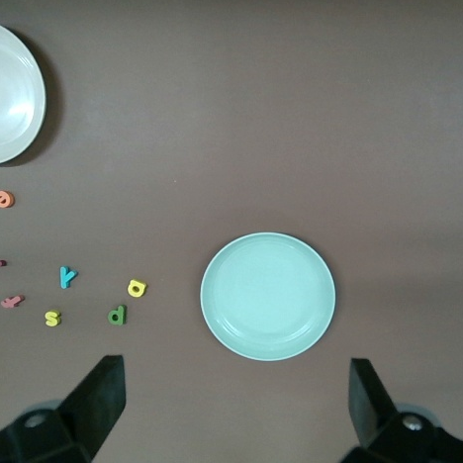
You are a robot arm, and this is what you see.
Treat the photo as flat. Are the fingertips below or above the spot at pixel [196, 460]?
above
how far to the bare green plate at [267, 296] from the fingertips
42.4 cm
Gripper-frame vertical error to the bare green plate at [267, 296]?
9.4 cm down
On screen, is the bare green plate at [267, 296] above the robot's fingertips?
yes
